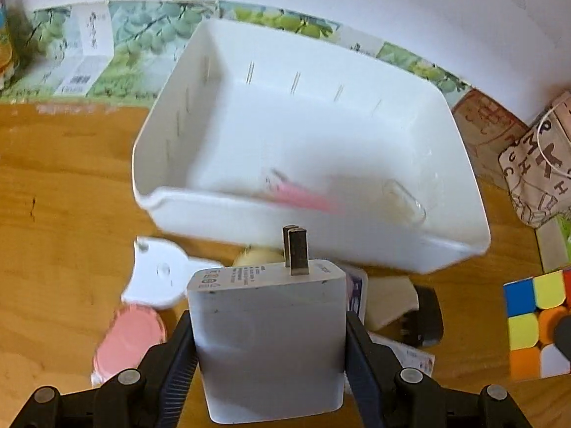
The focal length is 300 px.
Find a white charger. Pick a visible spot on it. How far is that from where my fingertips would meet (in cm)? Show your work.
Where the fingertips would meet: at (267, 319), depth ≈ 13.1 cm
White charger: at (266, 334), depth ≈ 9.5 cm
Ahead = object depth − fingertip depth = 9.5 − 13.1 = -3.6 cm
Right of the fingertips ≈ 0.0 cm
Down from the fingertips ≈ -0.5 cm
Straight-line distance = √(ahead² + right² + down²) = √((-3.6)² + 0.0² + (-0.5)²) = 3.6 cm
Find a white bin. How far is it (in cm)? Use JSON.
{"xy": [316, 138], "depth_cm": 34.0}
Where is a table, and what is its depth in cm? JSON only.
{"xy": [19, 217], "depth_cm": 23.3}
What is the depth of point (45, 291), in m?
0.21
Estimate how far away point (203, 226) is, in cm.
23.3
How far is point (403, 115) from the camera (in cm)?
36.8
